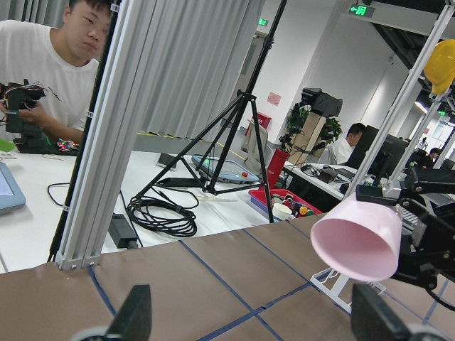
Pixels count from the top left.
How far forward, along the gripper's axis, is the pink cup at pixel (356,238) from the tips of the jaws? approximately 21.3 cm
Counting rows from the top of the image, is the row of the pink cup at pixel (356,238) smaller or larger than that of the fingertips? smaller
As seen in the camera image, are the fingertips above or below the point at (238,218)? below
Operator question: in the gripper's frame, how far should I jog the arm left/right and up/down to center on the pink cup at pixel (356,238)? right: 13.1 cm / down: 4.3 cm
